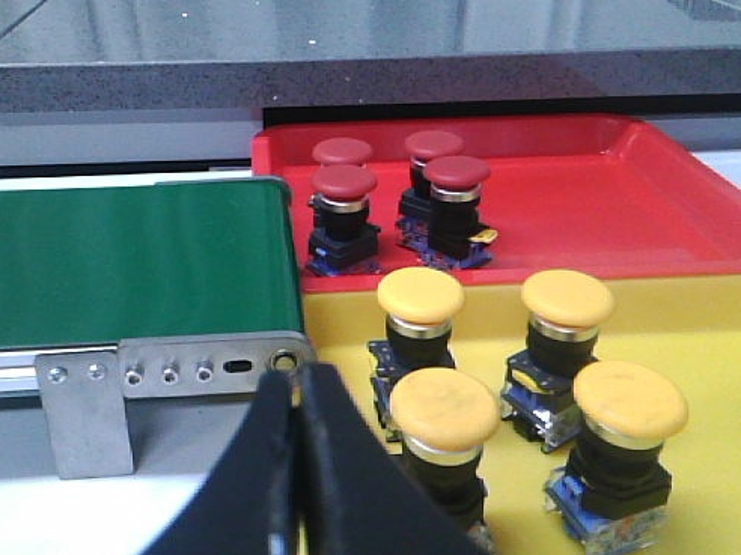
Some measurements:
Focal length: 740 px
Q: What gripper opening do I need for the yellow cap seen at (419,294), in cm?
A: 3.6 cm
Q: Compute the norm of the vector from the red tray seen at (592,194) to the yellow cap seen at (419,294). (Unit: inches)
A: 12.1 in
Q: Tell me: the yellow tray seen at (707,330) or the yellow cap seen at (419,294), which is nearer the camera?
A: the yellow cap
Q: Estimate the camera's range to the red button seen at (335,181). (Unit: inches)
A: 16.4 in
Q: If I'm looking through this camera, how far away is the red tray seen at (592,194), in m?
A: 0.565 m
